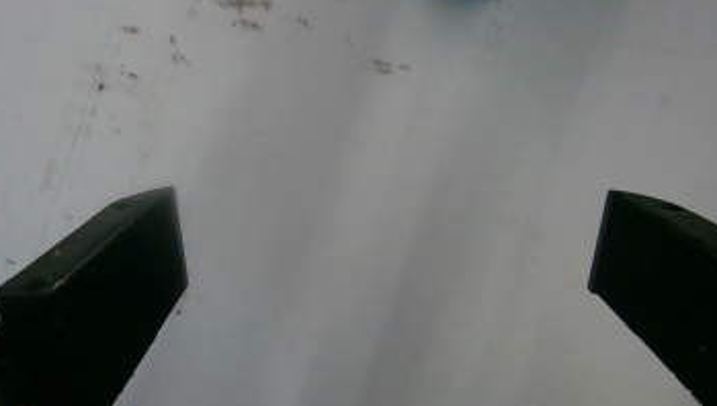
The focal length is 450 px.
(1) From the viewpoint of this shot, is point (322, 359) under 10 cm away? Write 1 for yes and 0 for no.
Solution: 0
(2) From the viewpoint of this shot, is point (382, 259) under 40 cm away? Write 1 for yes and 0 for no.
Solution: 1
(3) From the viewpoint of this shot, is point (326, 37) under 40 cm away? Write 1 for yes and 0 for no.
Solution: 1
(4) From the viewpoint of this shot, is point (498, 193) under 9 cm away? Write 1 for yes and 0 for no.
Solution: 0
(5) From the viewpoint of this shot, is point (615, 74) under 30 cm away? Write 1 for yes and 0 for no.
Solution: 1
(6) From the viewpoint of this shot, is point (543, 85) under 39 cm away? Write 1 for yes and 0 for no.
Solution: 1
